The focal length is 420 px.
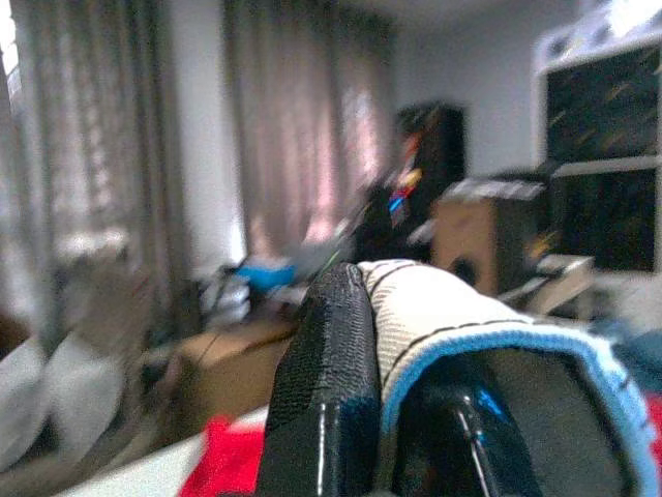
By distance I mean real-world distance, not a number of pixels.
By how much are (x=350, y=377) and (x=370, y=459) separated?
1.2 cm

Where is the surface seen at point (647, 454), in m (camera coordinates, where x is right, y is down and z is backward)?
(0.046, 0.030, -0.062)

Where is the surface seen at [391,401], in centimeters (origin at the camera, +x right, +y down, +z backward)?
(0.8, 2.1, -6.0)

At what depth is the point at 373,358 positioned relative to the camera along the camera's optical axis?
0.211 ft

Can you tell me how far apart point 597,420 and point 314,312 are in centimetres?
4.9

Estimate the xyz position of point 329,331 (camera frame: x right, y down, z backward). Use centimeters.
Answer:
(-0.1, 1.2, -6.5)

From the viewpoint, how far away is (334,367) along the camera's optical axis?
58 mm

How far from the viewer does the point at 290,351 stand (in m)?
0.07

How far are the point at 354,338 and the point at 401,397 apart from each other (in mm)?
11

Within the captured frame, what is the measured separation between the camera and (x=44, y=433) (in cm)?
93.9

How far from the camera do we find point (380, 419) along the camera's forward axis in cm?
6.0

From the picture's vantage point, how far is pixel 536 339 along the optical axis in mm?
65

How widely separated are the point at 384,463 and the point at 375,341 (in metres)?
0.02

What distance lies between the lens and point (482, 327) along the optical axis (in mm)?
65

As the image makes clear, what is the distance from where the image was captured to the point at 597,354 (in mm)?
63

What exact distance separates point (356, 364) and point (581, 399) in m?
0.04

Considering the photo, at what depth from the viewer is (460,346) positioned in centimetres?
6.2
